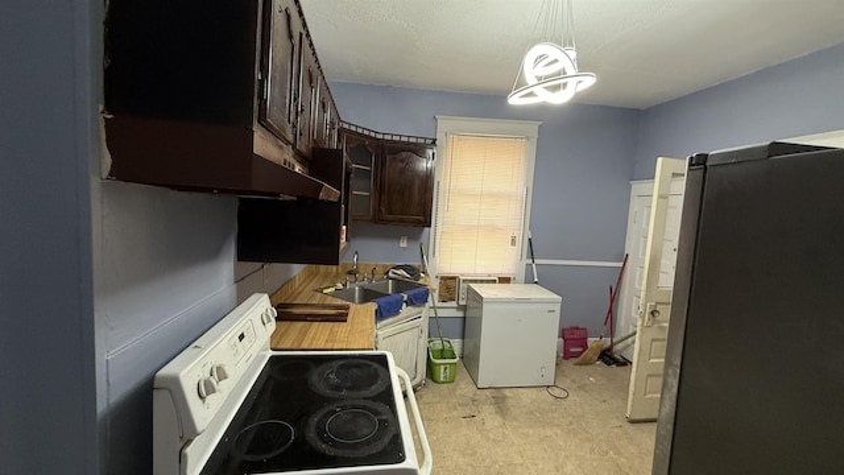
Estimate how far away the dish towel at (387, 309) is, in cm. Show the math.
Opposite edges: (374, 301), (404, 301)
True size: about 20.7 cm
Apparent size = 404 - 374 = 30 px
Focal length: about 370 px
Distance from the camera = focal length * true size / apparent size = 370 * 20.7 / 30 = 255.3 cm
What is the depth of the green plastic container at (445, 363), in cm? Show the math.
Opposite edges: (443, 338), (443, 383)
True size: about 38.6 cm
Apparent size = 383 - 338 = 45 px
Distance from the camera = focal length * true size / apparent size = 370 * 38.6 / 45 = 317.4 cm
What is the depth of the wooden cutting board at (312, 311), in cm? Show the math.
Opposite edges: (276, 312), (348, 313)
True size: about 38.9 cm
Apparent size = sqrt((348 - 276)^2 + (313 - 312)^2) = 72 px
Distance from the camera = focal length * true size / apparent size = 370 * 38.9 / 72 = 199.9 cm
